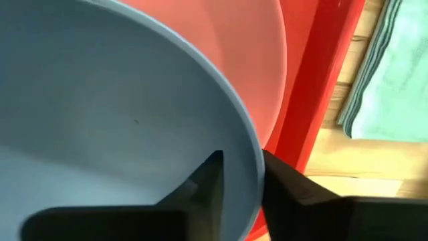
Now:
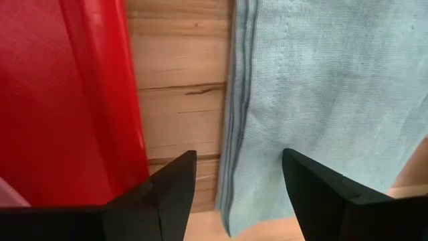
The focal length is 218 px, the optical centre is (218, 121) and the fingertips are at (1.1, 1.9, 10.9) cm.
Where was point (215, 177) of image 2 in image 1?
[342, 101]
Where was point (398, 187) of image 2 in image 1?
out of view
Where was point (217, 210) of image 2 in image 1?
[339, 125]
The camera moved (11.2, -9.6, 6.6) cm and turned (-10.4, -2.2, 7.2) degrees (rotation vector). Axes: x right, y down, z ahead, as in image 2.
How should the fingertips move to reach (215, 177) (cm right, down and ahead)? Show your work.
Same point in image 1: (342, 101)
Lens distortion: small
Without the rotation = (342, 101) rotated by (10.4, 2.2, -7.2) degrees = (352, 42)
Parallax in x = 352 - 215 = 137 px
Pixels from centre = 352 - 218 = 134 px
Depth = (focal length · move right - pixels from centre · move ahead) / parallax = (218 · 11.2 - 134 · 6.6) / 137 = (2441.6 - 884.4) / 137 = 1557.2 / 137 = 11.4 cm
Right of the camera = (x - centre x) · depth / focal length = (215 - 218) · 11.4 / 218 = -0.2 cm
Down from the camera = (y - centre y) · depth / focal length = (177 - 121) · 11.4 / 218 = 2.9 cm
From the fingertips = (right, down, depth) - fingertips = (-0.2, 2.9, 11.4) - (1.1, 1.9, 10.9) = (-1.3, 1.0, 0.5) cm
Is that point where the fingertips would close? maybe
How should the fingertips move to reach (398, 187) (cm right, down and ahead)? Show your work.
Same point in image 1: out of view, so can't triangulate
Depth ≈ 14.9 cm
Right of the camera ≈ 12.5 cm
Down from the camera ≈ 4.5 cm
From the fingertips = (right, down, depth) - fingertips = (12.5, 4.5, 14.9) - (1.1, 1.9, 10.9) = (11.4, 2.6, 4.0) cm
Is that point where the fingertips would close? no
